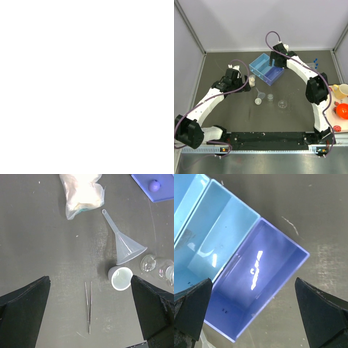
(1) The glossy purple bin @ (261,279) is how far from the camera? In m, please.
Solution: roughly 0.256 m
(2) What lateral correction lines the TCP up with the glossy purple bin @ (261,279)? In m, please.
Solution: 0.011 m right
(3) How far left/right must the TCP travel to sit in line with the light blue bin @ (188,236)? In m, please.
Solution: 0.095 m left
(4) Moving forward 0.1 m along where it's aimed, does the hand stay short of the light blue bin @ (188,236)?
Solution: nope
